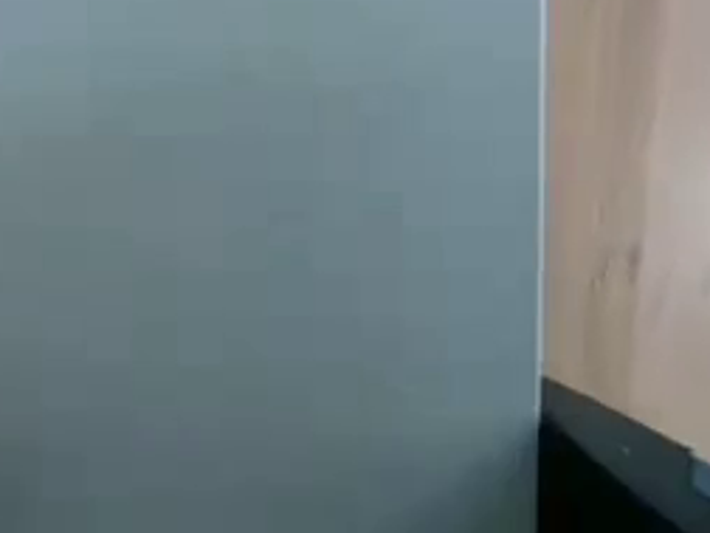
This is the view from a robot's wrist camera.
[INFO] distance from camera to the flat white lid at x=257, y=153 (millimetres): 75
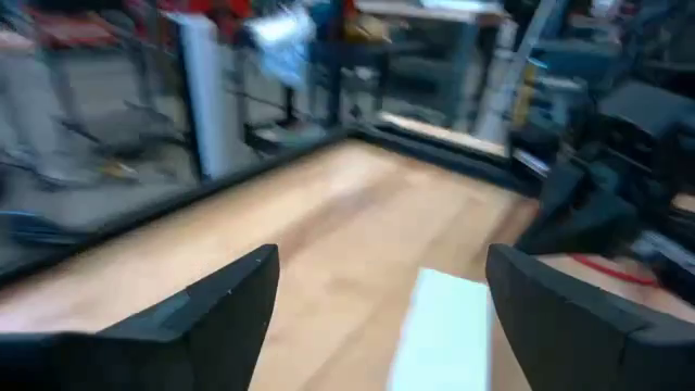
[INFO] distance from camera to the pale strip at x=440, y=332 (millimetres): 230
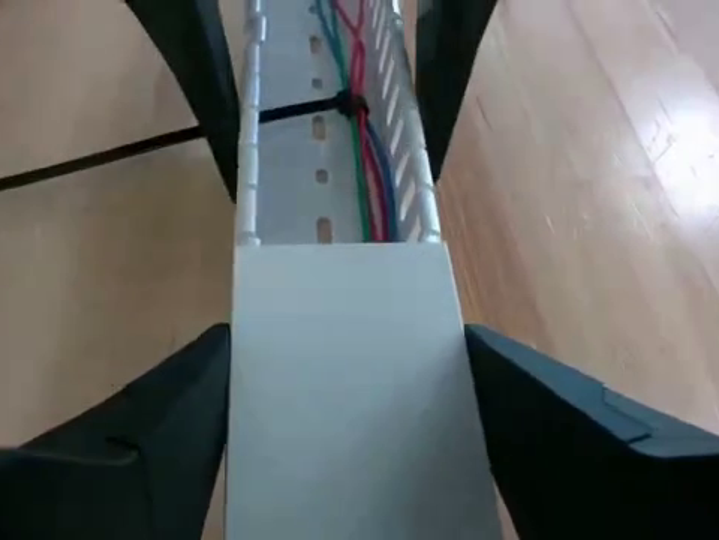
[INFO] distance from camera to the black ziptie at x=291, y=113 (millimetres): 164
